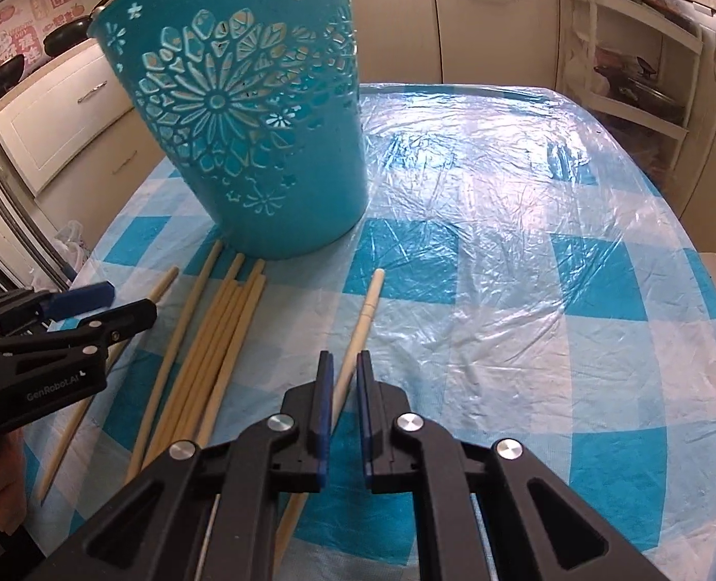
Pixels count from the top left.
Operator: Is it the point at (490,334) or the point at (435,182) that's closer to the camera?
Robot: the point at (490,334)
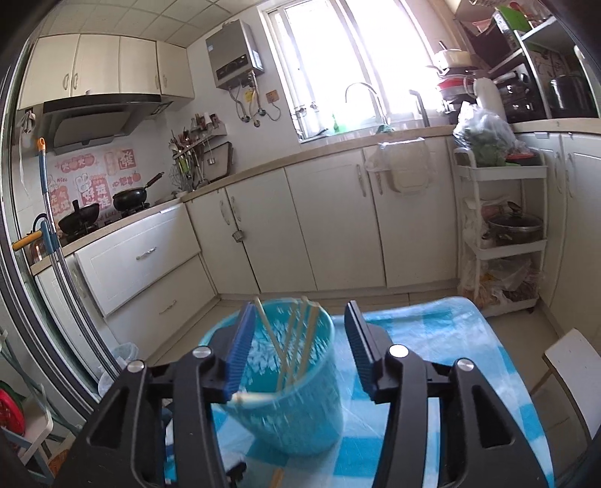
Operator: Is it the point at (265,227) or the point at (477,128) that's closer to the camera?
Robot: the point at (477,128)
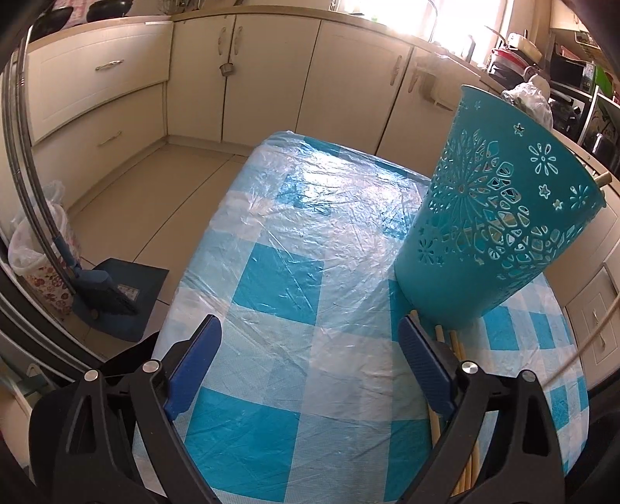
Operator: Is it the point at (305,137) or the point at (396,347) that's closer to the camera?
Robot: the point at (396,347)
